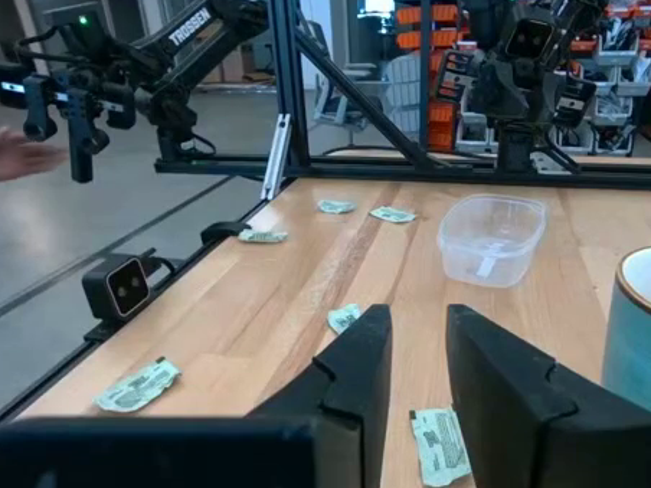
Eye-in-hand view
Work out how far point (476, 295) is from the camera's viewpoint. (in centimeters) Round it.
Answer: Roughly 43 centimeters from the viewpoint.
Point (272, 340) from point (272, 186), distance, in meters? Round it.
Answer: I'd say 0.38 meters.
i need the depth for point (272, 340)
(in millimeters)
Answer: About 394 millimeters from the camera.
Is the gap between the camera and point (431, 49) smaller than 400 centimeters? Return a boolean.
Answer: true
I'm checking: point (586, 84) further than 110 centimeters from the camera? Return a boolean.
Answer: false
